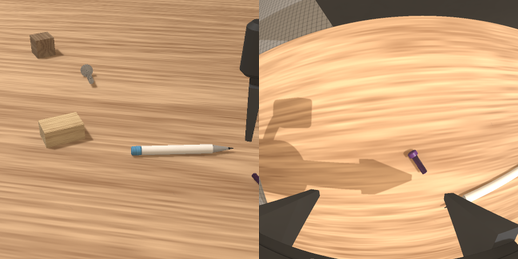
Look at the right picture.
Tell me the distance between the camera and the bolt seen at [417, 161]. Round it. 6 inches
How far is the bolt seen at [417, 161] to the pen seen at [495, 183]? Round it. 4 inches
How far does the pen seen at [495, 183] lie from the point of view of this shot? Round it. 6 inches
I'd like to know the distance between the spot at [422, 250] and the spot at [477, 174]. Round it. 5 inches
